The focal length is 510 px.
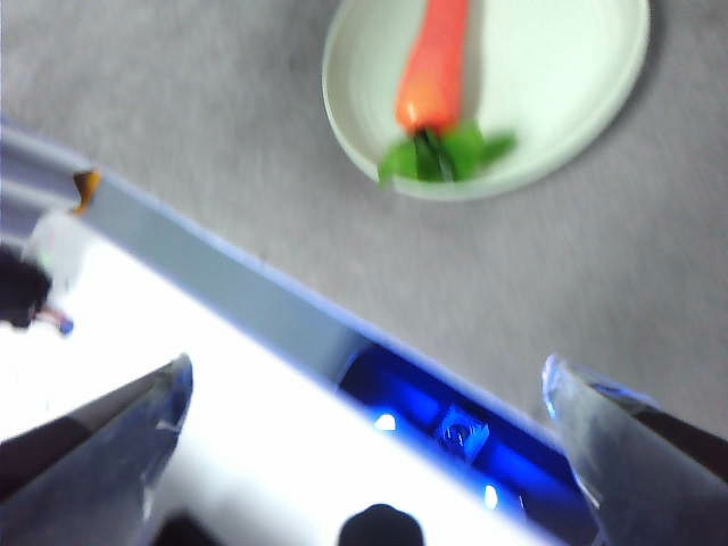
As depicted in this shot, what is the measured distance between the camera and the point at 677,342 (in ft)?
0.879

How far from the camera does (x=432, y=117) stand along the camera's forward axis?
300 millimetres

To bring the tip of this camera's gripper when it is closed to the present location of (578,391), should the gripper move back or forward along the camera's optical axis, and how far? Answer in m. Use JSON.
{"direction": "back", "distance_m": 0.018}

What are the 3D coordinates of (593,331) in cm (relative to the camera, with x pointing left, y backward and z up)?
(-12.1, -28.4, -3.3)

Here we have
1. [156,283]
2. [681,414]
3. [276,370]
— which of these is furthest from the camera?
[156,283]

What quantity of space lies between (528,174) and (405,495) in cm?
19.6

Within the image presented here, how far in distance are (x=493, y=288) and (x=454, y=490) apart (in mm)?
118

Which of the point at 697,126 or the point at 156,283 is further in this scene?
the point at 156,283

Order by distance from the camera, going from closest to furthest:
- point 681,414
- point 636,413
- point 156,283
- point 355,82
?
point 636,413 → point 681,414 → point 355,82 → point 156,283

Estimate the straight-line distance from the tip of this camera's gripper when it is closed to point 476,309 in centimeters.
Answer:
18.8

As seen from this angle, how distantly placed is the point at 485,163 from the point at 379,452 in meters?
0.187

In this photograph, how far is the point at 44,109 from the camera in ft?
1.647

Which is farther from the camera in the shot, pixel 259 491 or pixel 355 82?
pixel 355 82

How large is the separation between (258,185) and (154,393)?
29.9cm

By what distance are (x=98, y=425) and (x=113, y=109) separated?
0.451 m

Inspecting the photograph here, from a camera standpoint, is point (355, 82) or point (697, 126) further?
point (355, 82)

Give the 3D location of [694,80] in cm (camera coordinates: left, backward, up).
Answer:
(-17.9, -28.6, 10.7)

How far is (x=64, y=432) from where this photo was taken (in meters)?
0.089

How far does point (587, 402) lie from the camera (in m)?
0.112

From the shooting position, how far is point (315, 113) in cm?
38.1

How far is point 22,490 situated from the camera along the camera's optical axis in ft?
0.238

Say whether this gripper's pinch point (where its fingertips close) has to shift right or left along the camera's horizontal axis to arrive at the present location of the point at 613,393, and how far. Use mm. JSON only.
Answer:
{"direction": "right", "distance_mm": 52}

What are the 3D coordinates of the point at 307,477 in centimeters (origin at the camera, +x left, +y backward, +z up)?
(4.1, -32.2, -12.9)

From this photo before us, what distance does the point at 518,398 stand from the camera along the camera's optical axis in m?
0.294

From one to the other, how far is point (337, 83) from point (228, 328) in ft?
0.625

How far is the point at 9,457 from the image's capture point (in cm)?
8.0

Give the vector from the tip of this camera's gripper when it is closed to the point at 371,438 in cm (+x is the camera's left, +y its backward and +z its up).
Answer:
(0.1, -17.9, -7.6)
